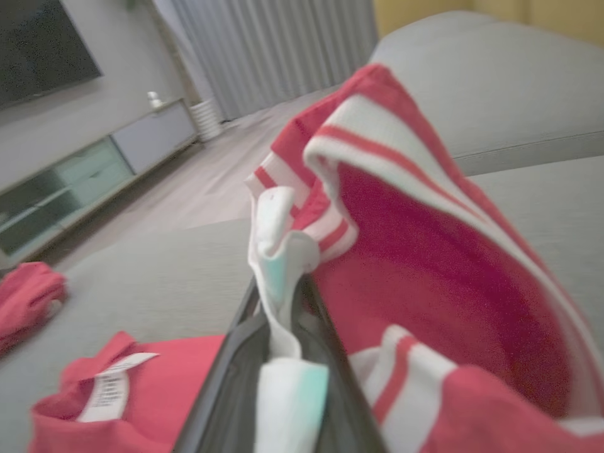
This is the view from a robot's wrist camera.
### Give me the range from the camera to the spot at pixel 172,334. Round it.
approximately 25 cm

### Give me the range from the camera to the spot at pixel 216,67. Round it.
approximately 368 cm

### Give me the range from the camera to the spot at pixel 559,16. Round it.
approximately 91 cm

